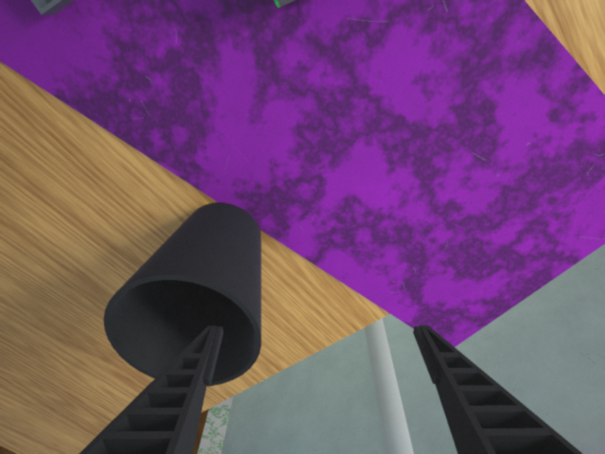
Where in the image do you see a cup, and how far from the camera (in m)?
(189, 307), 0.262 m

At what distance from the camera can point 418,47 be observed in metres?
0.22

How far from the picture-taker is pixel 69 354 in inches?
14.59

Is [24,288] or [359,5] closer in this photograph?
[359,5]

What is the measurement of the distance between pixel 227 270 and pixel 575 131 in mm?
246

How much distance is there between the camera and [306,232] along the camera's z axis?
28.9cm

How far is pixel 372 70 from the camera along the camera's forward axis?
8.98 inches

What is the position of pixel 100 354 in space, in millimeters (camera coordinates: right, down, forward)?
(-206, 130, 370)

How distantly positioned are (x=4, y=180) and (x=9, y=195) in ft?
0.04

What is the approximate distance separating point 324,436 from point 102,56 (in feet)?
2.00

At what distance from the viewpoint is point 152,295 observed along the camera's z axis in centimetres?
24.0

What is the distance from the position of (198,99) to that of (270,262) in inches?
5.46

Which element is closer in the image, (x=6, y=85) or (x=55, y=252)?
(x=6, y=85)

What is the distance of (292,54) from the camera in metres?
0.22

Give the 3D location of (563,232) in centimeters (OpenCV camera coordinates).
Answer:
(20.5, 0.4, 28.4)

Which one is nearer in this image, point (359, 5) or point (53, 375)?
point (359, 5)

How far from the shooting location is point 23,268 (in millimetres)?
315

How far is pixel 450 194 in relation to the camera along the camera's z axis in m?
0.27
